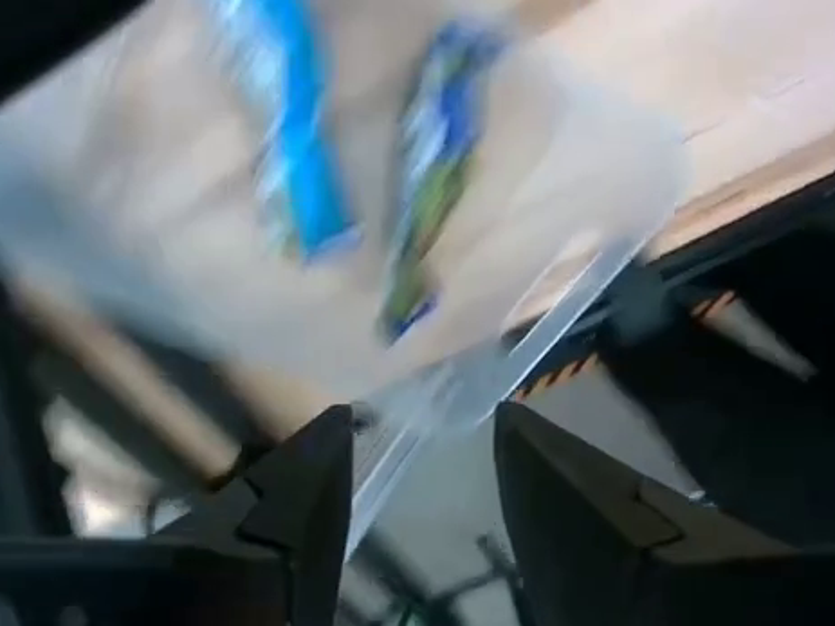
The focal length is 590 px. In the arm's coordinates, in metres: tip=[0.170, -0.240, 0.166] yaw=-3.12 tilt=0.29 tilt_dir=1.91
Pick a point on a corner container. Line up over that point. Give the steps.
Corner container: pixel (210, 298)
Going straight down, the gripper lands at: (363, 138)
Gap right in the picture: about -0.079 m
Gap up in the picture: about -0.079 m
Picture right, in the arm's axes = (cos(yaw), sin(yaw)) = (cos(-3.12), sin(-3.12)) = (-1.000, -0.022)
Picture up, in the arm's axes = (-sin(yaw), cos(yaw)) = (0.022, -1.000)
Move = gap right * picture right + gap up * picture up = -0.079 * (-1.000, -0.022) + (-0.079) * (0.022, -1.000) = (0.077, 0.081) m
Target = tip + move = (0.170, -0.240) + (0.077, 0.081) = (0.247, -0.159) m
Distance to move = sqrt(0.077^2 + 0.081^2) = 0.112 m
Lined up to begin with (within 0.02 m)? 0.112 >= 0.02, so no
